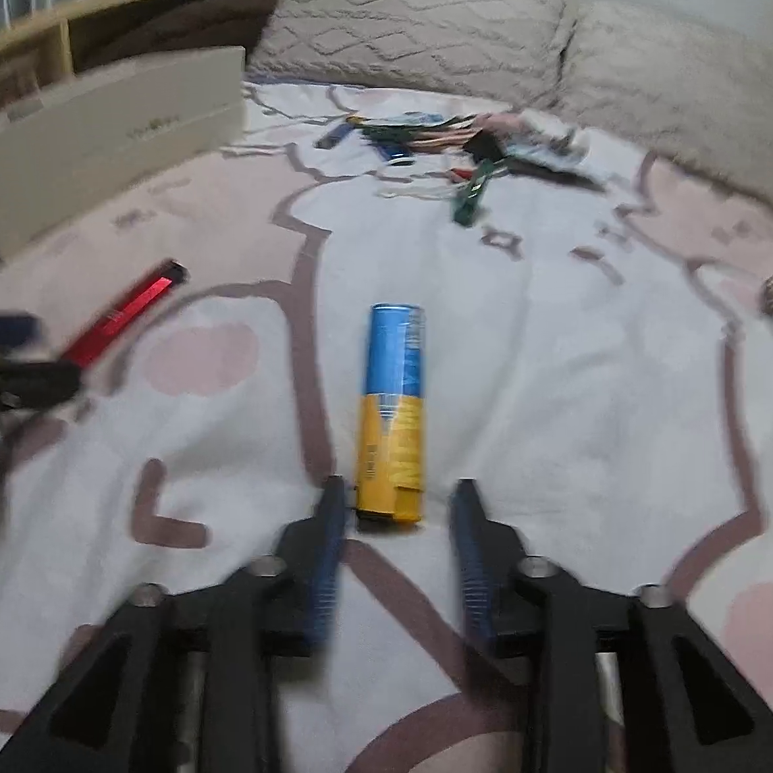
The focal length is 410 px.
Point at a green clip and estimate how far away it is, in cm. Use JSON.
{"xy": [471, 195], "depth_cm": 21.9}
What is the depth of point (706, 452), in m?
0.121
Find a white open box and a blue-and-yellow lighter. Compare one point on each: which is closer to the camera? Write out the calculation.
White open box: pixel (122, 126), depth ≈ 23.9 cm
Blue-and-yellow lighter: pixel (392, 409), depth ≈ 12.1 cm
Comparison: 12.1 < 23.9
Closer: blue-and-yellow lighter
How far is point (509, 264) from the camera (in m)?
0.190
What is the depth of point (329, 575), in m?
0.084
